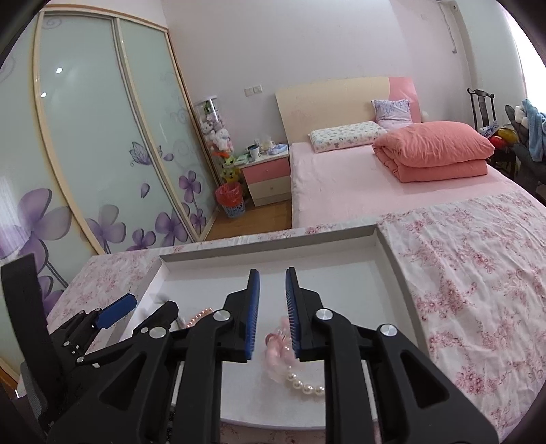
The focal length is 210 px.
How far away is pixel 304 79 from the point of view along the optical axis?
1.670 metres

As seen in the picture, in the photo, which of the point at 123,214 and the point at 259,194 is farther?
the point at 259,194

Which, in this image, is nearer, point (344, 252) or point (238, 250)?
point (344, 252)

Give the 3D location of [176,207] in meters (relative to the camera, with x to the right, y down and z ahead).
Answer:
(-0.756, -0.109, 1.525)

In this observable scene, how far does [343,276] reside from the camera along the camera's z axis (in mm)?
222

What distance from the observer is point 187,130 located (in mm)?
1785

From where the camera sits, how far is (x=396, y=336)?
56 mm

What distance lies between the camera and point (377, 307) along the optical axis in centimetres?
17.5

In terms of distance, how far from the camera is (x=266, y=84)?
172.7cm

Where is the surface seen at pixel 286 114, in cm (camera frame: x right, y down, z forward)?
(13.1, -101.1, 181.5)

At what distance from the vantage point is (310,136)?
174.1 centimetres

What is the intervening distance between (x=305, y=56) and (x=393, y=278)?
2127mm

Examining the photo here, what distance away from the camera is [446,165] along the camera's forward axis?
2.510ft

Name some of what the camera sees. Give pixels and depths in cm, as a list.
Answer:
- blurred pink coil (278, 352): 15.8 cm

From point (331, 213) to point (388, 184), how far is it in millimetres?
371

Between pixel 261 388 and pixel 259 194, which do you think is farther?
pixel 259 194

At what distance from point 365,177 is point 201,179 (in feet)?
4.997

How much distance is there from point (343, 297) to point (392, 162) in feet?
3.675
